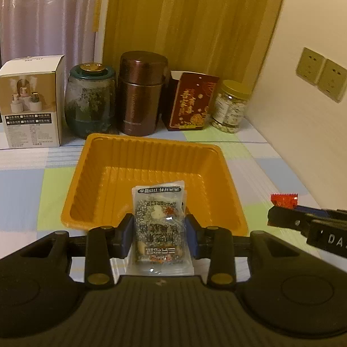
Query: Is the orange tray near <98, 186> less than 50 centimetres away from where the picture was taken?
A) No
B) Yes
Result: B) Yes
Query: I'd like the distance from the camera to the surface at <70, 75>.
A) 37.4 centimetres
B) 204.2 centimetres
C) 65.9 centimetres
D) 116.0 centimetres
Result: A) 37.4 centimetres
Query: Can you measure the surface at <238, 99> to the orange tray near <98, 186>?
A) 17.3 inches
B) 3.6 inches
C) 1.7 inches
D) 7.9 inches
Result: A) 17.3 inches
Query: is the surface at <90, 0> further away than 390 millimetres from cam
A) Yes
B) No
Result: A) Yes
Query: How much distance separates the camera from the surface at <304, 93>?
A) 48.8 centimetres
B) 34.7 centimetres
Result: A) 48.8 centimetres
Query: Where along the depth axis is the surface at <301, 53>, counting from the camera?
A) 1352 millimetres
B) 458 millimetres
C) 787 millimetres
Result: B) 458 millimetres
